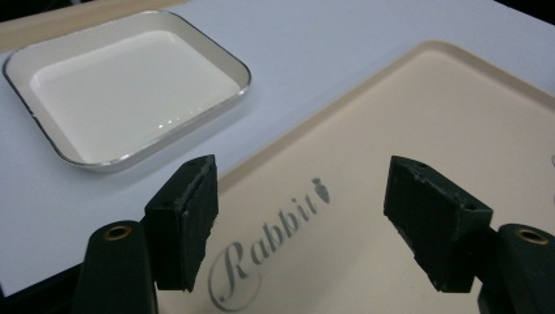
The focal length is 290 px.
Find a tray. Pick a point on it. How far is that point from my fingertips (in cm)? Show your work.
Where the fingertips would meet: pixel (301, 176), depth ~ 11.4 cm
Tray: pixel (127, 81), depth ~ 25.5 cm
Ahead = object depth - fingertip depth = 25.5 - 11.4 = 14.1 cm
Right of the fingertips ~ -14.5 cm
Down from the fingertips ~ -7.6 cm
Total distance = sqrt(ahead**2 + right**2 + down**2) = sqrt(14.1**2 + (-14.5)**2 + (-7.6)**2) = 21.6 cm
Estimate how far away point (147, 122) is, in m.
0.230
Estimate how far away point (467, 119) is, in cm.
26.6
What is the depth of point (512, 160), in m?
0.241
